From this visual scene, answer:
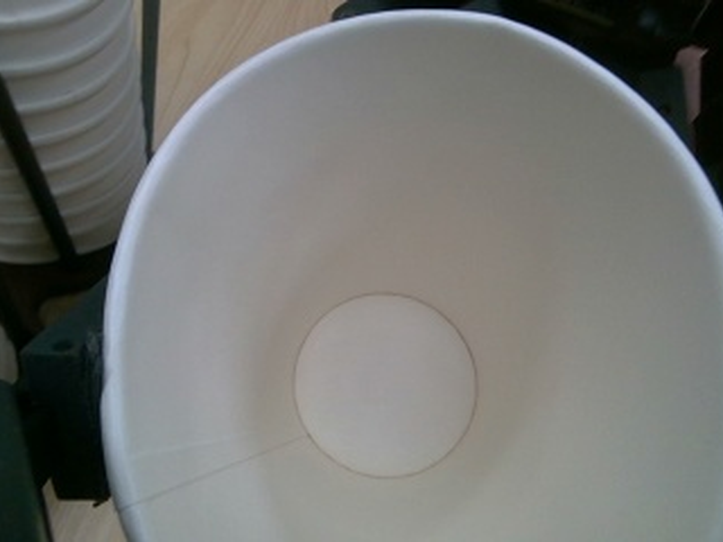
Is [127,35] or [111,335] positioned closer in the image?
[111,335]

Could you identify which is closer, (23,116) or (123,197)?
(23,116)

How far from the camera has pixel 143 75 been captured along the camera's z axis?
0.640 ft

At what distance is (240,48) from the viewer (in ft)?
1.077

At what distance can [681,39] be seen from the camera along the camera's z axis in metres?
0.112

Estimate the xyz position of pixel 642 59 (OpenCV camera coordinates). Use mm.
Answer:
(66, -50, 119)

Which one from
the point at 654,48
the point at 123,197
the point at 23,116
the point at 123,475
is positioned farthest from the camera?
the point at 123,197

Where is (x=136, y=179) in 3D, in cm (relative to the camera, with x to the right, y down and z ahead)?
(-9.7, -4.0, 20.6)

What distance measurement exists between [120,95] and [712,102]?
17.3 cm

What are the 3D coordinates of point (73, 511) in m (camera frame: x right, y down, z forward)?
(-0.105, 0.087, 0.170)

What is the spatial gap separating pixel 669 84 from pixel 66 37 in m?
0.154

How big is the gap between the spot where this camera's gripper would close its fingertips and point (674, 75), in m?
0.084

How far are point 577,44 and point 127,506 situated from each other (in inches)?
5.29

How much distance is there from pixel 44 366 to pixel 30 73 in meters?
0.107

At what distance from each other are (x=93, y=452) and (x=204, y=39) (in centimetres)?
32.2

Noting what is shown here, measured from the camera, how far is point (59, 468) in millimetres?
65

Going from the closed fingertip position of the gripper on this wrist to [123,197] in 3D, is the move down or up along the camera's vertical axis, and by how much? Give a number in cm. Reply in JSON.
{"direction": "up", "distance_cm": 3.3}

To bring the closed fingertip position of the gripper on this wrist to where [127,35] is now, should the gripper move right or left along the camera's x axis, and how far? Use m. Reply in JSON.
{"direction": "left", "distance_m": 0.080}

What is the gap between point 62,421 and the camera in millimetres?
63

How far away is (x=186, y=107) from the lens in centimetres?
28.5

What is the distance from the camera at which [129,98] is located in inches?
6.90

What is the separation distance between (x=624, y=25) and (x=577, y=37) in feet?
0.035

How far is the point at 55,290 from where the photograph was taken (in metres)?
0.200

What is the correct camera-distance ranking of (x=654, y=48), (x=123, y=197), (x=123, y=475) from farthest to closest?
(x=123, y=197), (x=654, y=48), (x=123, y=475)

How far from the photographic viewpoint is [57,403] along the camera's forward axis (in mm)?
63

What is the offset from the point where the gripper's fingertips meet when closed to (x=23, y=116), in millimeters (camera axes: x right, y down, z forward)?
(-102, -48, 25)
